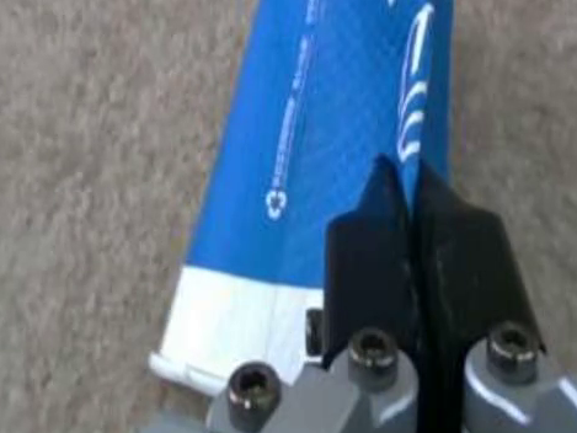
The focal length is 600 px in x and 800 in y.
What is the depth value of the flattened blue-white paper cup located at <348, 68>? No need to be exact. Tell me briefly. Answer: I'd say 148 mm.
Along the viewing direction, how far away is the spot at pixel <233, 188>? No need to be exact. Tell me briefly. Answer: 166 mm or so.
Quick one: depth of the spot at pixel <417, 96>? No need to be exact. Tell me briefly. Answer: That's 124 mm.
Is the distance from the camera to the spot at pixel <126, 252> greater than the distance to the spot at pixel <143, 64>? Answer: No.
